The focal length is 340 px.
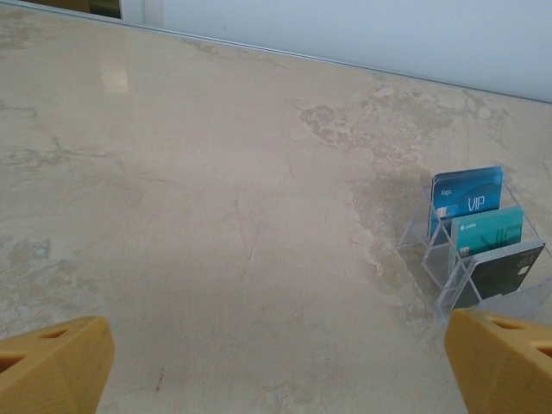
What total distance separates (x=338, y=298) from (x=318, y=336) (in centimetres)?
3.8

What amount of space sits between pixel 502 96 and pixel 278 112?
1.485ft

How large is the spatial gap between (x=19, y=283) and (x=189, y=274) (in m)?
0.114

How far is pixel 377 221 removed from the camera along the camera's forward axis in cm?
33.8

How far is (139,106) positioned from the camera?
0.365 metres

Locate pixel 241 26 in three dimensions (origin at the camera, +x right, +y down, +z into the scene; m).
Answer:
(-0.052, -0.305, 0.572)

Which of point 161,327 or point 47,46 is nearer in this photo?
point 161,327

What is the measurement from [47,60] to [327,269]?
15.19 inches

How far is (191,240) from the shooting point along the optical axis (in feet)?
0.912

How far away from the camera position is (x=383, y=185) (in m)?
0.375

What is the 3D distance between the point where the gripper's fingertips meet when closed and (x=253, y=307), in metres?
0.167

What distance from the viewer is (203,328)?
0.237 m

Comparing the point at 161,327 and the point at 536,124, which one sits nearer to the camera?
the point at 161,327

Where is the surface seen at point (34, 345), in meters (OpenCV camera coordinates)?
(-0.054, 0.032, 0.075)

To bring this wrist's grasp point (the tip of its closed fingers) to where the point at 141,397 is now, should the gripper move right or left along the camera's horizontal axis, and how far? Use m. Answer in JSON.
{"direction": "left", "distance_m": 0.081}

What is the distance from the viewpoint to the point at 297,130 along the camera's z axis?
0.401 metres

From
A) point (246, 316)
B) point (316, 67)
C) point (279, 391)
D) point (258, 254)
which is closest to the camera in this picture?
point (279, 391)

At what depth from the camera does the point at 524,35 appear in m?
0.609

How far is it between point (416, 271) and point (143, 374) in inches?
9.46

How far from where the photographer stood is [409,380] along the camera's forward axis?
24.5 cm

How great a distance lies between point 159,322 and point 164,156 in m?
0.163

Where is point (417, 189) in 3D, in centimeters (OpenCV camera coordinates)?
(16.6, -1.8, 38.3)

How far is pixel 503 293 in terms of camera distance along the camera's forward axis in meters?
0.296

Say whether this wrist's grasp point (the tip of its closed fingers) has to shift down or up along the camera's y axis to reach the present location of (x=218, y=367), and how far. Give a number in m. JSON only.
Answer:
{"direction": "down", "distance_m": 0.074}

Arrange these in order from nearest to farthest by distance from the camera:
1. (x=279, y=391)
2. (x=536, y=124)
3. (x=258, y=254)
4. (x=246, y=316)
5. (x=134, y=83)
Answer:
1. (x=279, y=391)
2. (x=246, y=316)
3. (x=258, y=254)
4. (x=134, y=83)
5. (x=536, y=124)

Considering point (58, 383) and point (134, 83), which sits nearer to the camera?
point (58, 383)

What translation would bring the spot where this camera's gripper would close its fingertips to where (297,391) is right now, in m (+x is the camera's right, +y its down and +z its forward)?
(0.016, 0.091, 0.131)
